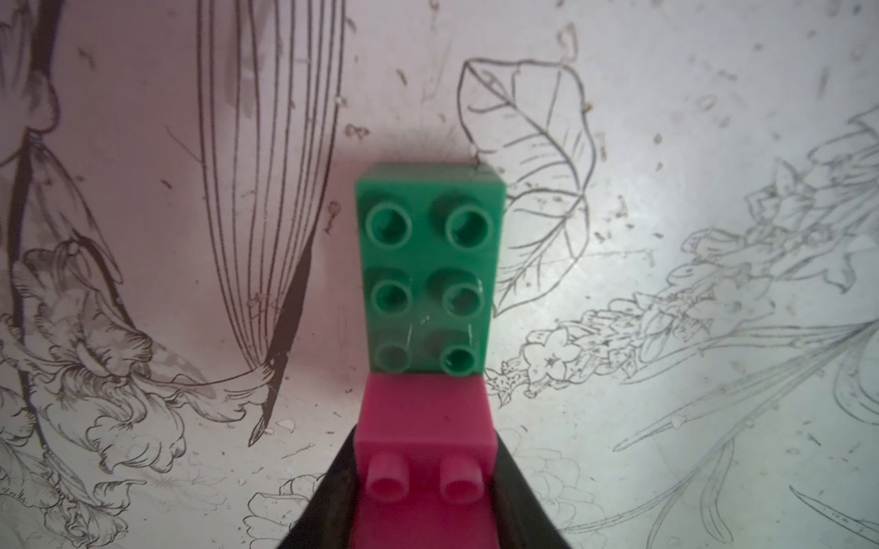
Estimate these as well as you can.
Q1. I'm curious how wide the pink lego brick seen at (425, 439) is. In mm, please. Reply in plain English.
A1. The breadth of the pink lego brick seen at (425, 439) is about 32 mm.

